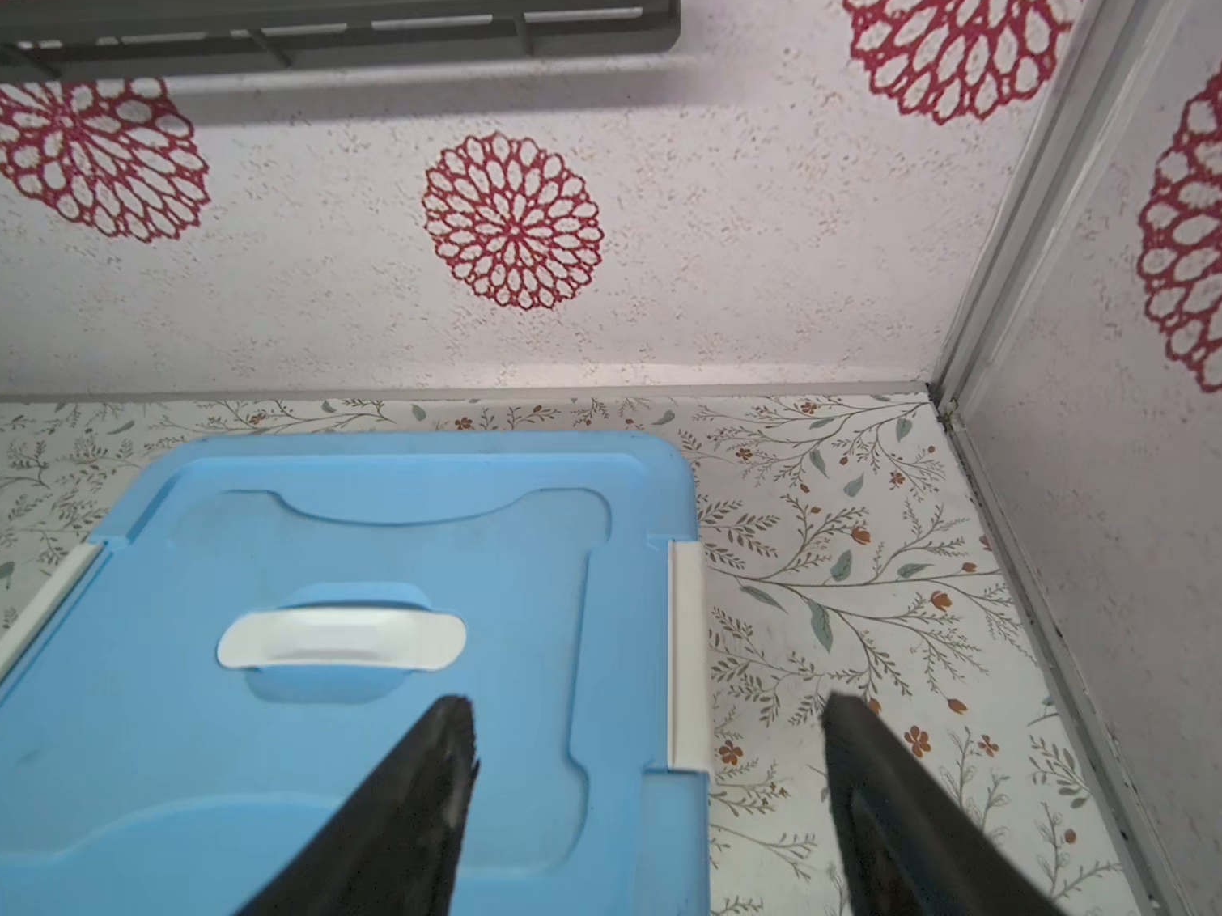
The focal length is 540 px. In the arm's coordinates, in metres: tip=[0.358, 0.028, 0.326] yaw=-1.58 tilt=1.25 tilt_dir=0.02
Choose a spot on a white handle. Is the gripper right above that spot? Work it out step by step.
White handle: pixel (312, 634)
Where the gripper would land: (673, 858)
Offset right in the image ~ -0.163 m
Offset up in the image ~ 0.079 m
Image right, in the arm's axes = (cos(yaw), sin(yaw)) = (cos(-1.58), sin(-1.58)) = (-0.009, -1.000)
Image up, in the arm's axes = (-sin(yaw), cos(yaw)) = (1.000, -0.009)
Move = offset right * image right + offset up * image up = -0.163 * (-0.009, -1.000) + 0.079 * (1.000, -0.009) = (0.080, 0.162) m
Goal = tip + move = (0.358, 0.028) + (0.080, 0.162) = (0.438, 0.190) m
Distance to move = sqrt(0.080**2 + 0.162**2) = 0.181 m
Lined up (within 0.02 m)? 0.181 >= 0.02, so no
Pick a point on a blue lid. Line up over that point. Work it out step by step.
Blue lid: pixel (150, 772)
Where the gripper would land: (673, 858)
Offset right in the image ~ -0.208 m
Offset up in the image ~ 0.029 m
Image right, in the arm's axes = (cos(yaw), sin(yaw)) = (cos(-1.58), sin(-1.58)) = (-0.009, -1.000)
Image up, in the arm's axes = (-sin(yaw), cos(yaw)) = (1.000, -0.009)
Move = offset right * image right + offset up * image up = -0.208 * (-0.009, -1.000) + 0.029 * (1.000, -0.009) = (0.031, 0.208) m
Goal = tip + move = (0.358, 0.028) + (0.031, 0.208) = (0.389, 0.236) m
Distance to move = sqrt(0.031**2 + 0.208**2) = 0.210 m
Lined up to begin with (within 0.02 m)? 0.210 >= 0.02, so no
